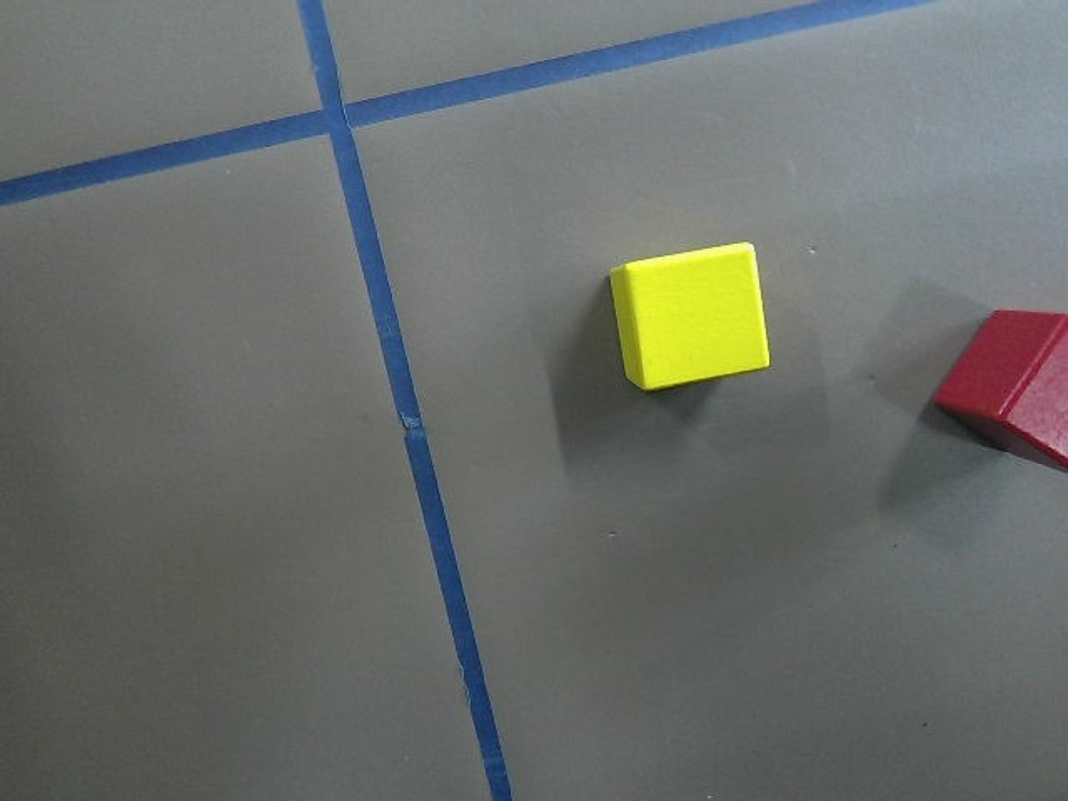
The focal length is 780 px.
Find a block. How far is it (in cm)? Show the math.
Pixel: (688, 307)
Opposite edges: (680, 254), (701, 379)
Size in the image = sqrt((701 - 680)^2 + (379 - 254)^2) = 127 px
True size: about 4.8 cm
Distance = focal length * true size / size in the image = 780 * 4.8 / 127 = 29.5 cm
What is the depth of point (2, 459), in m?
0.338
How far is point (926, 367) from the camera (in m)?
0.347
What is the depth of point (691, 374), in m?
0.295
